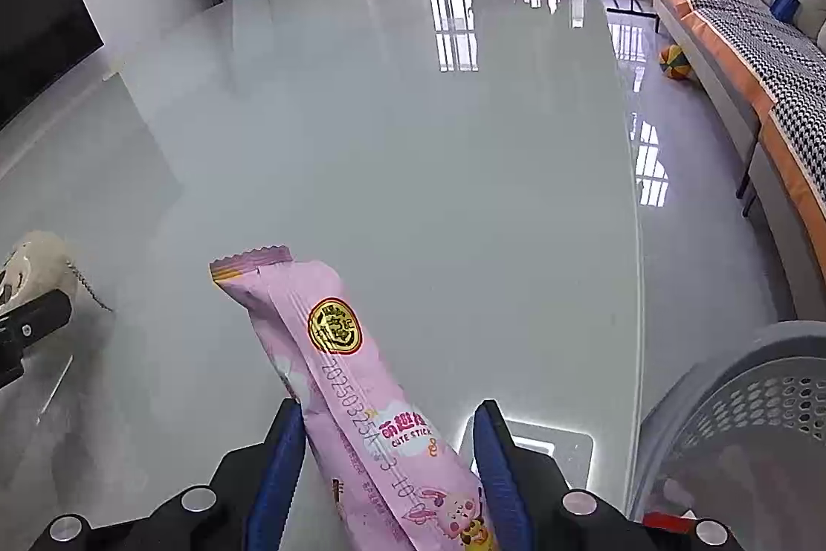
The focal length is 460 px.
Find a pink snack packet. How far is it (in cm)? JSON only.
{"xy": [408, 502], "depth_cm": 9.4}
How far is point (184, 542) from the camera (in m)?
0.06
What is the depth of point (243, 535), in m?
0.07
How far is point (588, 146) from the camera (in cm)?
24.4
